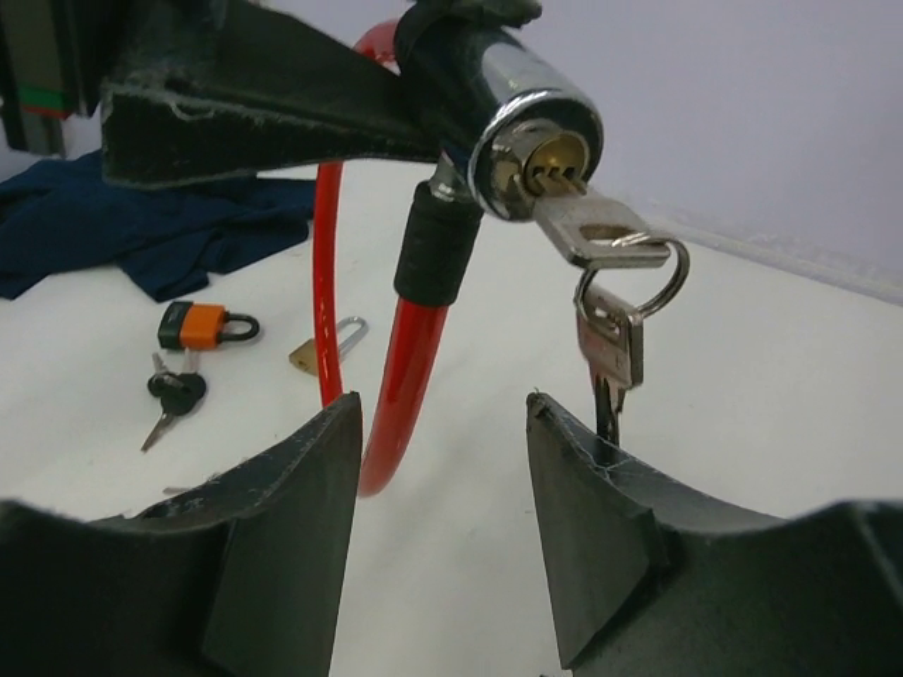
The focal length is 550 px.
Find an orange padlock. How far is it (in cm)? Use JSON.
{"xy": [205, 325], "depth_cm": 43.0}
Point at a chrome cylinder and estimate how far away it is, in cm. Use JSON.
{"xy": [536, 148], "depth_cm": 9.0}
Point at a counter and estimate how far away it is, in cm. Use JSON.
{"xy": [790, 381], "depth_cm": 42.8}
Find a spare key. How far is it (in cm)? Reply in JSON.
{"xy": [610, 346], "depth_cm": 10.5}
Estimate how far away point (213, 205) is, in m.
0.567
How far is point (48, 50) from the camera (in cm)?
9.1
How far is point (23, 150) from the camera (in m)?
0.107
